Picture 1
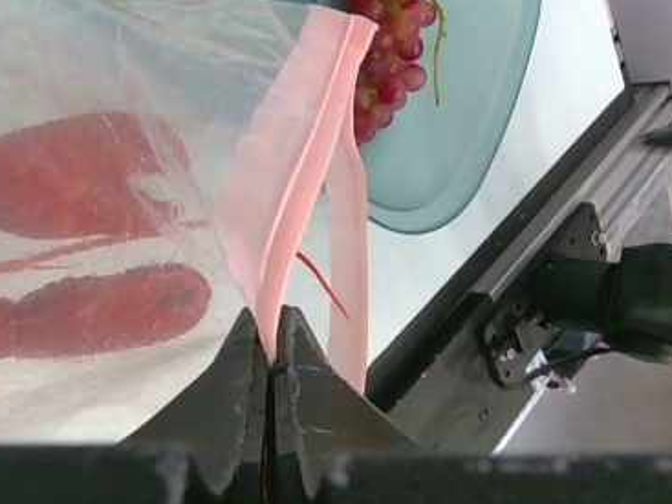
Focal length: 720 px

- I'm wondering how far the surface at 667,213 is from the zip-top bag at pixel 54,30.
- About 72cm.
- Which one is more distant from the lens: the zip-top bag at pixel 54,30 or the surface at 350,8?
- The surface at 350,8.
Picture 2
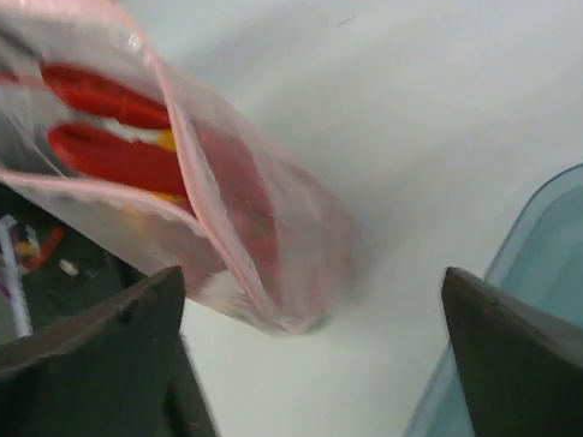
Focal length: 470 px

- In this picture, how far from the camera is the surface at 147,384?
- About 12cm.
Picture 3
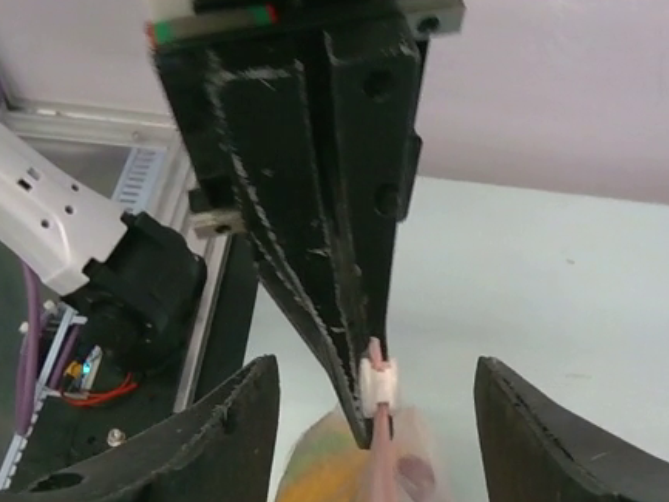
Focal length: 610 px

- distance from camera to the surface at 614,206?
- About 70cm.
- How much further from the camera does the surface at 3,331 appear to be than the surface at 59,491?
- About 49cm.
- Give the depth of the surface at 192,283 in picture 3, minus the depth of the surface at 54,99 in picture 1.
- 16cm.
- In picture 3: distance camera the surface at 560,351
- About 57cm.
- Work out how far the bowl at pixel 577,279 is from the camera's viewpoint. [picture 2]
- About 38cm.
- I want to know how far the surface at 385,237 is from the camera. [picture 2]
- About 45cm.
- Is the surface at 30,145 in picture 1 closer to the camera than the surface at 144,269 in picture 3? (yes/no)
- Yes.
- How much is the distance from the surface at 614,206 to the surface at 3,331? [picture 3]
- About 66cm.
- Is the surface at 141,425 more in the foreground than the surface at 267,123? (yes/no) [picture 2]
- Yes.
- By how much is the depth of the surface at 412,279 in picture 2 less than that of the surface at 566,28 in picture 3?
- 18cm.
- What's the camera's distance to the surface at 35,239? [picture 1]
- About 33cm.
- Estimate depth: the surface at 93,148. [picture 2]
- About 24cm.
